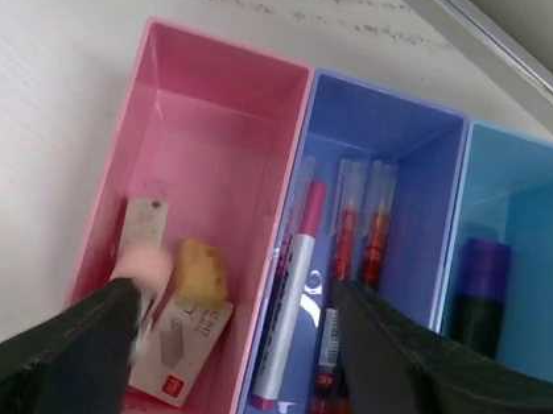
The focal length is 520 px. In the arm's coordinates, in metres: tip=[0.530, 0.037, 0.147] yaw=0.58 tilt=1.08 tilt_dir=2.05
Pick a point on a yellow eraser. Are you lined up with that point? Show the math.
Yellow eraser: at (201, 268)
Spot straight below the gripper: (204, 304)
Offset right in the picture ≈ -0.002 m
Offset up in the picture ≈ 0.017 m
Picture right, in the arm's axes = (cos(yaw), sin(yaw)) = (cos(0.58), sin(0.58)) = (0.836, 0.548)
Picture up, in the arm's axes = (-sin(yaw), cos(yaw)) = (-0.548, 0.836)
Move = offset right × picture right + offset up × picture up = -0.002 × (0.836, 0.548) + 0.017 × (-0.548, 0.836) = (-0.011, 0.013) m
New position = tip + move = (0.530, 0.037) + (-0.011, 0.013) = (0.519, 0.050) m
Distance to move = √((-0.011)² + 0.013²) = 0.017 m
Lined up (within 0.02 m)? 0.017 < 0.02, so yes
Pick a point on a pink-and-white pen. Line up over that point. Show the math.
Pink-and-white pen: at (297, 264)
Spot straight below the gripper: (204, 304)
Offset right in the picture ≈ 0.048 m
Offset up in the picture ≈ 0.021 m
Picture right, in the arm's axes = (cos(yaw), sin(yaw)) = (cos(0.58), sin(0.58)) = (0.836, 0.548)
Picture up, in the arm's axes = (-sin(yaw), cos(yaw)) = (-0.548, 0.836)
Move = offset right × picture right + offset up × picture up = 0.048 × (0.836, 0.548) + 0.021 × (-0.548, 0.836) = (0.029, 0.044) m
New position = tip + move = (0.530, 0.037) + (0.029, 0.044) = (0.559, 0.081) m
Distance to move = √(0.029² + 0.044²) = 0.053 m
Lined up to begin with (within 0.02 m)? 0.053 ≥ 0.02, so no
